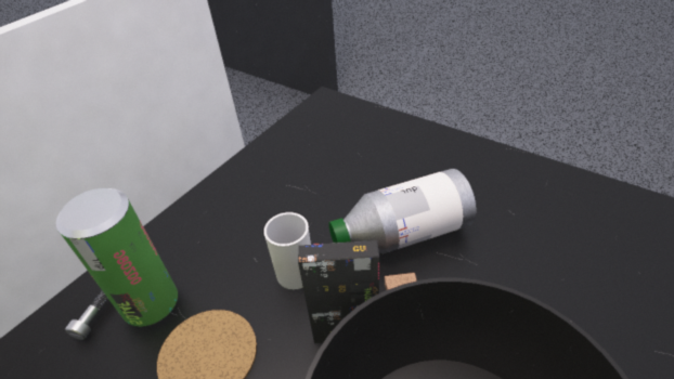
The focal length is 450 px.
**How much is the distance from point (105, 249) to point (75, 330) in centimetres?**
11.5

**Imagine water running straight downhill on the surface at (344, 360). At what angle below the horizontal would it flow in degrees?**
83

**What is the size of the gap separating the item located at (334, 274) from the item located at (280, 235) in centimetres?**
4.6

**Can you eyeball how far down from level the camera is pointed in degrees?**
43

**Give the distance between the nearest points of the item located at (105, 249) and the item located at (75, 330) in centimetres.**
1.3

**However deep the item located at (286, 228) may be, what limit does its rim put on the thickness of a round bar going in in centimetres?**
3.7

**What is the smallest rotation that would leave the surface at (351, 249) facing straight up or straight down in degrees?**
0

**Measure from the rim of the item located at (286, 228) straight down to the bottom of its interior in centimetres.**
6.2

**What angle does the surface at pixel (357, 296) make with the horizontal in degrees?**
90

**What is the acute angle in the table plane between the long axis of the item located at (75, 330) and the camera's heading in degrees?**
19

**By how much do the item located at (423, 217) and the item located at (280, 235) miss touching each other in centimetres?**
2.5

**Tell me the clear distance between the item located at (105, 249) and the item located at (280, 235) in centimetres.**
9.6

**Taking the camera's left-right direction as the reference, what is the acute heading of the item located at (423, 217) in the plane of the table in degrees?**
19

